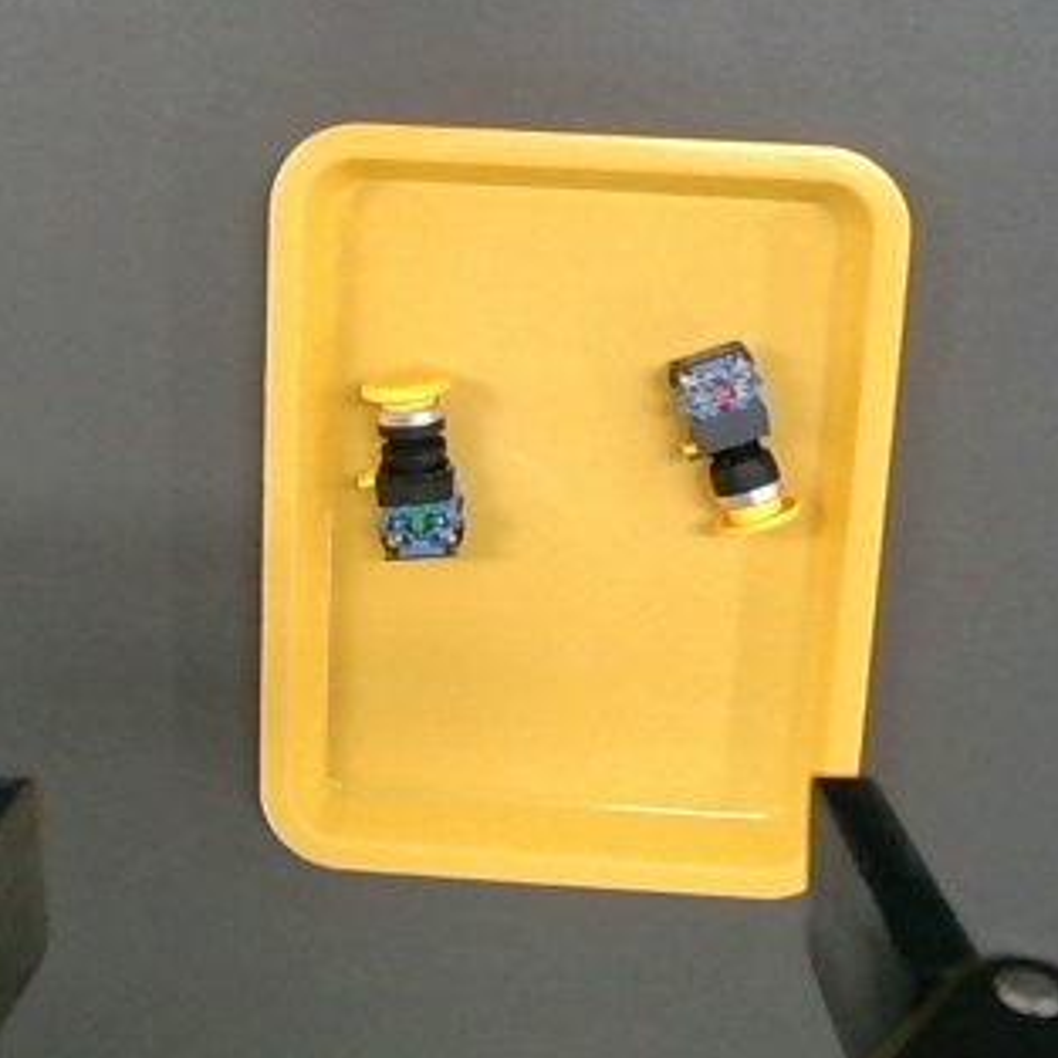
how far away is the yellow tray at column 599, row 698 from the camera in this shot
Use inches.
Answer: 23.6 inches.
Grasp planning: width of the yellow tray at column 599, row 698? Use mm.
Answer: 262 millimeters.
